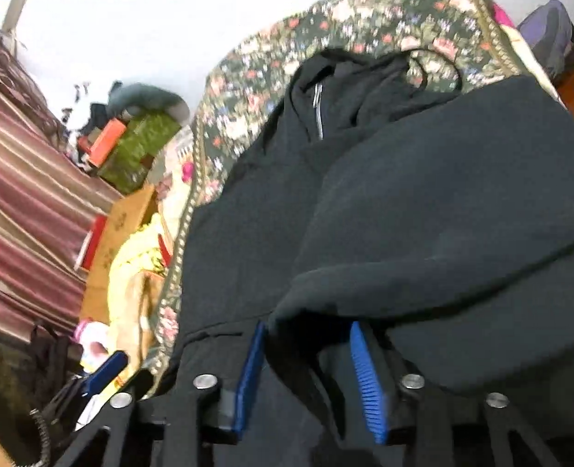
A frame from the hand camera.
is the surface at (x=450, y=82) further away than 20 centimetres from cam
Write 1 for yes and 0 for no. 1
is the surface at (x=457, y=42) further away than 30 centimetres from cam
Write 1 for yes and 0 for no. 1
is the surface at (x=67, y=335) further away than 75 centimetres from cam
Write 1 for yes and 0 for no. 1
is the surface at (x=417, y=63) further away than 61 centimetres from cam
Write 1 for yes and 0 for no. 0
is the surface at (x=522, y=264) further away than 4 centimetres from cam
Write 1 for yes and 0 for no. 1
